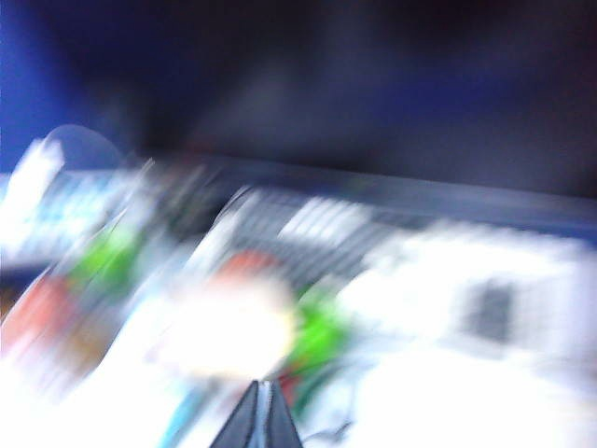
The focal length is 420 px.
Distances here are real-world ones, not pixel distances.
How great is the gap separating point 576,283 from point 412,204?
18.6 centimetres

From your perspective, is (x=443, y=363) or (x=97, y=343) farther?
(x=97, y=343)

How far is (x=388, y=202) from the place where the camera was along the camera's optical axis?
531 millimetres

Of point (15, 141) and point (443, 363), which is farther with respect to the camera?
point (15, 141)

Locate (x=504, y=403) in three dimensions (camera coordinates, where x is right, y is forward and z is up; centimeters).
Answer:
(17.4, 37.0, -15.7)

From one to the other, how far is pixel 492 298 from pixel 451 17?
25.9cm

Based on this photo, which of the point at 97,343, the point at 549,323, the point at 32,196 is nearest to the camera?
the point at 549,323

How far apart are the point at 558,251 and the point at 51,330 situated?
1.903ft

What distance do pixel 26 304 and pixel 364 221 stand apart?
1.440ft

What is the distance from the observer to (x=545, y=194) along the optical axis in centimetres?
42.5

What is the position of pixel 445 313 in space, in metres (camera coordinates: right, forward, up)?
(0.140, 0.419, -0.089)

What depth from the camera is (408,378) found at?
41.0 centimetres

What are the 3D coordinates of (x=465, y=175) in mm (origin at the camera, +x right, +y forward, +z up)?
(165, 437, 48)

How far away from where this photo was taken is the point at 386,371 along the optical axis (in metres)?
0.423

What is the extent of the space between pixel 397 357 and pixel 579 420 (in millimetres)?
158

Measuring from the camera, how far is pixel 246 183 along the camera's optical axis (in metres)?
0.630

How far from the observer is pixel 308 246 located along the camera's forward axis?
0.525m

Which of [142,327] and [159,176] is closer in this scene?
[142,327]

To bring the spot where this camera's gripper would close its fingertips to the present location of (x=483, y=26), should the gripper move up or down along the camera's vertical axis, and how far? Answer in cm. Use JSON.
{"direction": "up", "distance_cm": 16.8}

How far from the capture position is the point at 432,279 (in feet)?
1.467

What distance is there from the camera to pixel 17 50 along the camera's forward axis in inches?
22.39

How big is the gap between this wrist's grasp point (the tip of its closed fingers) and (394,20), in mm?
285

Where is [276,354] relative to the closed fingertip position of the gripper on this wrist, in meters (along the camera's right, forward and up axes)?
(-0.016, 0.289, -0.082)

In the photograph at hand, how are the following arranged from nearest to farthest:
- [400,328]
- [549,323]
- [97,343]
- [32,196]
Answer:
1. [549,323]
2. [400,328]
3. [97,343]
4. [32,196]

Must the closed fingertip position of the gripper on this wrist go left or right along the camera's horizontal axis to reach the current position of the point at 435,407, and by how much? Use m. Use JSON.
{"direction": "right", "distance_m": 0.127}

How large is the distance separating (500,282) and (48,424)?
1.694 feet

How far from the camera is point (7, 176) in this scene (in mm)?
584
